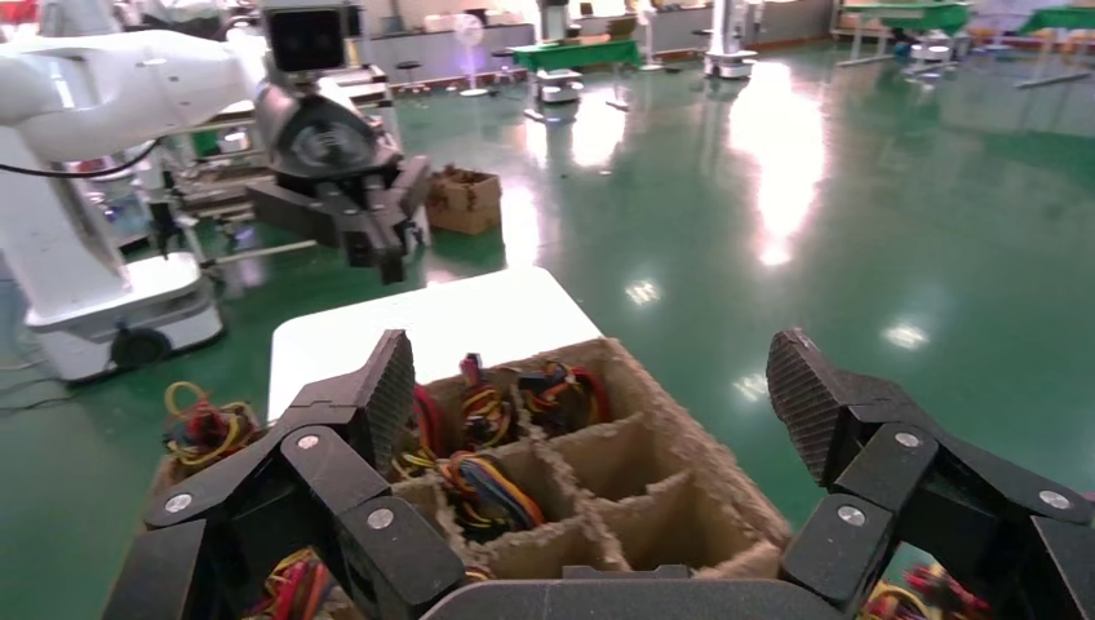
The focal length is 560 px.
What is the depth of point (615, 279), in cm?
282.3
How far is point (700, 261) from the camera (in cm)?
293.6
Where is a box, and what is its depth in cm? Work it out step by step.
Position in the image: (465, 190)
Edges: (459, 232), (471, 171)
Size in the image = √((471 - 459)² + (232 - 171)²) = 62 px
True size ≈ 37.1 cm
Depth = focal length × true size / size in the image = 560 × 37.1 / 62 = 335.1 cm
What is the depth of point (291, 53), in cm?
33.2
